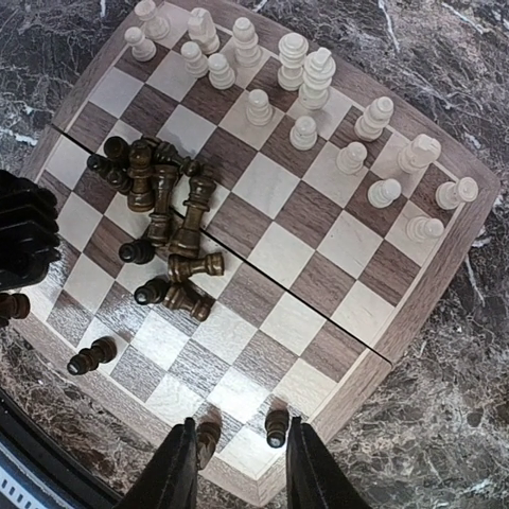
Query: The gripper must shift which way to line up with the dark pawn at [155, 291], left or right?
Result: Left
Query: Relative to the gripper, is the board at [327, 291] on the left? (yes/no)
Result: No
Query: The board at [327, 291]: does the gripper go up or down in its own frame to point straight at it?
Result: Down
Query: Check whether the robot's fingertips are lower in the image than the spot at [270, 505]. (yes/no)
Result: No
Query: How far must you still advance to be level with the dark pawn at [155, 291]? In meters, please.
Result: 0.112 m
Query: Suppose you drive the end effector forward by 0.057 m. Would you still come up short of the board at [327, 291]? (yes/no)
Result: Yes
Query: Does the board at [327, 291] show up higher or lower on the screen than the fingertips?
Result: Higher
